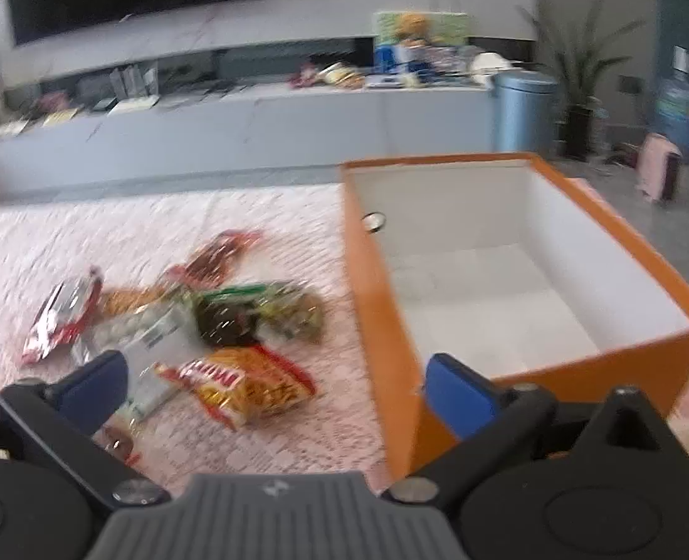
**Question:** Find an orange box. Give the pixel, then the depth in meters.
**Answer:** x=523, y=274, 0.522 m

